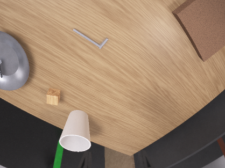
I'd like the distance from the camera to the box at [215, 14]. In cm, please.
27.5 cm.
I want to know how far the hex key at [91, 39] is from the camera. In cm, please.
33.3 cm.
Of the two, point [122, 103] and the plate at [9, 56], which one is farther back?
Point [122, 103].
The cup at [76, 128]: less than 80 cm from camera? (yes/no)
Yes.
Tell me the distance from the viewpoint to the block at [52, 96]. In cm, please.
38.8 cm.
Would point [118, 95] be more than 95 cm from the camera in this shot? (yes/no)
No.
